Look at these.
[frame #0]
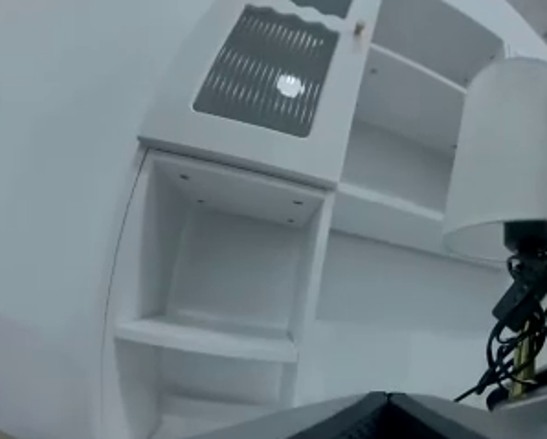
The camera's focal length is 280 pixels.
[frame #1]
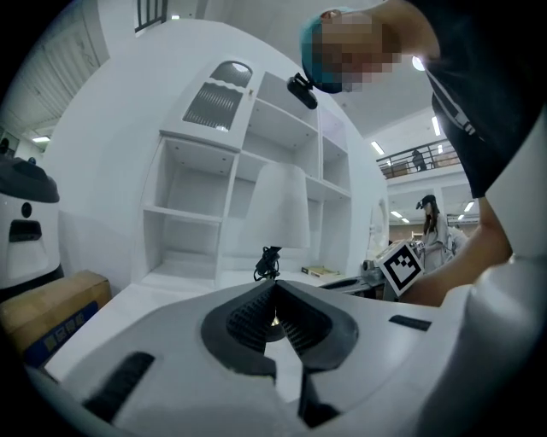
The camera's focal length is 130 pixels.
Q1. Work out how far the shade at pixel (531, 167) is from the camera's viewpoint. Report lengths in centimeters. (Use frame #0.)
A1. 13.4 cm

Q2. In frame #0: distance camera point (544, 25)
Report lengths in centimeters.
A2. 242.6 cm

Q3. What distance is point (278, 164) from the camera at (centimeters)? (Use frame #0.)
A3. 40.0 cm

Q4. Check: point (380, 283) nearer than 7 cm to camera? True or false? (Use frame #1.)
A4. false

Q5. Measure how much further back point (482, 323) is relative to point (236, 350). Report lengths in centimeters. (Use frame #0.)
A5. 23.9 cm

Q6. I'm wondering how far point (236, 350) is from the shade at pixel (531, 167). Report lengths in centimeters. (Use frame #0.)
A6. 38.2 cm

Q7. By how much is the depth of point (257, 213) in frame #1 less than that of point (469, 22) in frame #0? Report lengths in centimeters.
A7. 32.2 cm

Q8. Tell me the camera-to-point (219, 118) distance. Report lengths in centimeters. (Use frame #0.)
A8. 41.5 cm

